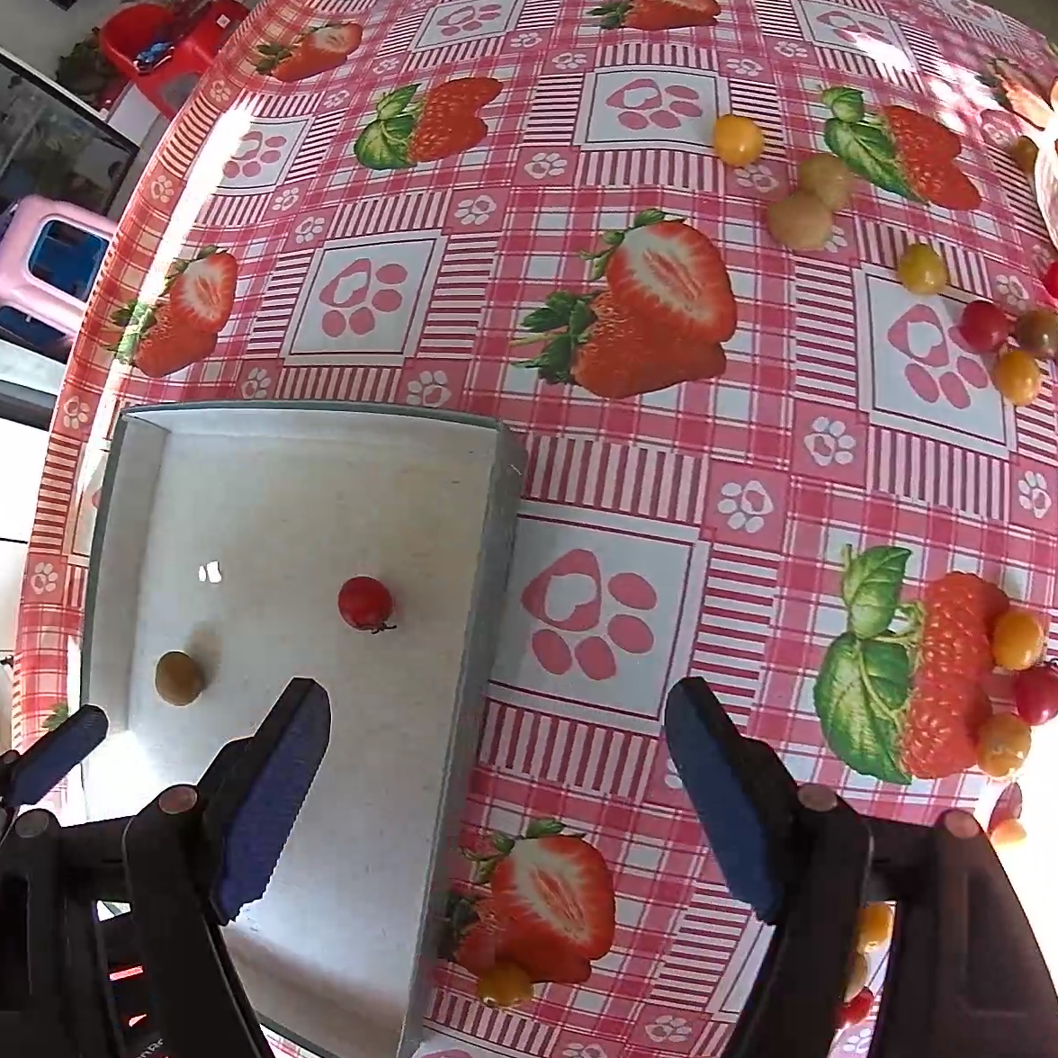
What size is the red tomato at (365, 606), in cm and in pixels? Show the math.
True size ≈ 2.0 cm
Endpoints: (364, 576), (366, 630)
Size in pixels = √((366 − 364)² + (630 − 576)²) = 54 px
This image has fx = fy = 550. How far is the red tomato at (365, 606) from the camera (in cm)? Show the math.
Depth = focal length × true size / size in pixels = 550 × 2.0 / 54 = 20.4 cm
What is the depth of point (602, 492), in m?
0.19
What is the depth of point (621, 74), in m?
0.20
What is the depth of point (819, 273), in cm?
17.2
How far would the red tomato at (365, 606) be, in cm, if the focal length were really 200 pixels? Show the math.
Depth = focal length × true size / size in pixels = 200 × 2.0 / 54 = 7.4 cm
